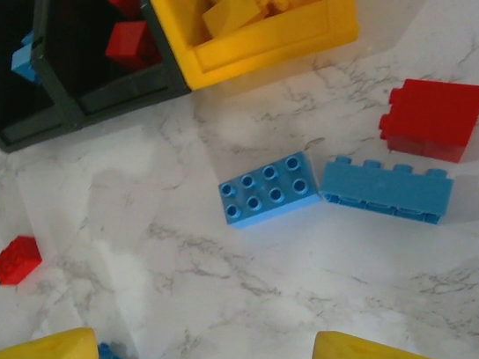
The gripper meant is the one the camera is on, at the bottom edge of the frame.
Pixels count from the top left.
Which one's closer to my fingers, the long blue lego at (398,193) or the red lego at (431,120)?
[1] the long blue lego
[2] the red lego
Answer: [1] the long blue lego
Where does the blue brick at (278,188) sit laterally compared with the fingertips?
[1] right 4.6 centimetres
[2] left 4.6 centimetres
Answer: [1] right 4.6 centimetres
How far ahead along the tool axis is the blue brick at (278,188) from the TCP?
[1] 14.0 centimetres
[2] 28.1 centimetres
[3] 6.9 centimetres
[4] 56.6 centimetres
Answer: [1] 14.0 centimetres
